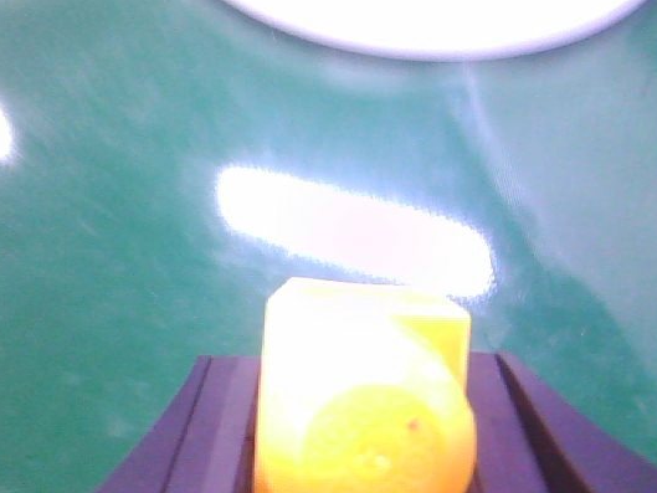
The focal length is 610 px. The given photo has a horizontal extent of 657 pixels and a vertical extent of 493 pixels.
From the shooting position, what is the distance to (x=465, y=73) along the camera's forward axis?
51.5 cm

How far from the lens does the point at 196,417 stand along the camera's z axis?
3.73 inches

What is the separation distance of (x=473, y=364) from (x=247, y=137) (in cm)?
36.4

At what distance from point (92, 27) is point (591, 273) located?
1.488 feet

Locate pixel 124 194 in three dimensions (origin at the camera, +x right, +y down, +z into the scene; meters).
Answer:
(-0.136, -0.035, 0.417)

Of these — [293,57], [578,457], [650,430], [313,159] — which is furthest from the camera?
[293,57]

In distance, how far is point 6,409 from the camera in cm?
35.9

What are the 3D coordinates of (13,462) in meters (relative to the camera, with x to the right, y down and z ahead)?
(-0.171, 0.117, 0.345)

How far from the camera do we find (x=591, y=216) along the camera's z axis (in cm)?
40.9

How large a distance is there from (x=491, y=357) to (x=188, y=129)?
38.2 centimetres

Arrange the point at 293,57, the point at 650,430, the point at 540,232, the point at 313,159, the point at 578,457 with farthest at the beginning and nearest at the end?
the point at 293,57 > the point at 313,159 > the point at 540,232 > the point at 650,430 > the point at 578,457

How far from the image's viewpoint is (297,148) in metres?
0.451

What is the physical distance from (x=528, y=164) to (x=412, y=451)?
15.49 inches

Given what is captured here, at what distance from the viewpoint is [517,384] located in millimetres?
101

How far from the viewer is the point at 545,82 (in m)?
0.511

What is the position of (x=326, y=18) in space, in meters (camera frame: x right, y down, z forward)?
(-0.002, -0.197, 0.529)

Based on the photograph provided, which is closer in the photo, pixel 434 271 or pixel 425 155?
pixel 434 271

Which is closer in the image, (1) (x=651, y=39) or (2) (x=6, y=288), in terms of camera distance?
(2) (x=6, y=288)

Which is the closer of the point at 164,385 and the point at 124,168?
the point at 164,385

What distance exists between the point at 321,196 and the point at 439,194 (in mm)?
82

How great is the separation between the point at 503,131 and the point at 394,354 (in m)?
0.411

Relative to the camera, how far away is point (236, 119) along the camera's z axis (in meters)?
0.469

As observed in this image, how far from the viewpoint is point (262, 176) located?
0.432 meters
